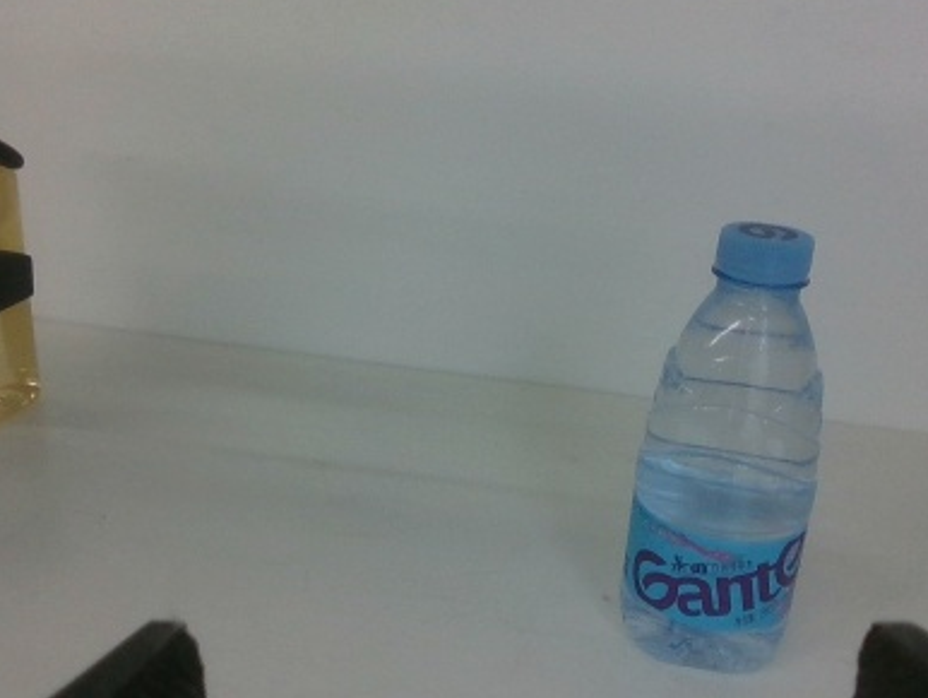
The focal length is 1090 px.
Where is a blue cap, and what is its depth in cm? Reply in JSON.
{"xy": [763, 256], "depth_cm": 34.9}
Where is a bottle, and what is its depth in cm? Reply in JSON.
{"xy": [732, 434], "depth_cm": 37.2}
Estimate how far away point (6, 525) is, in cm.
48.0
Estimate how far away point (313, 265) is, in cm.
66.6
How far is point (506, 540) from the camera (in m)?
0.494
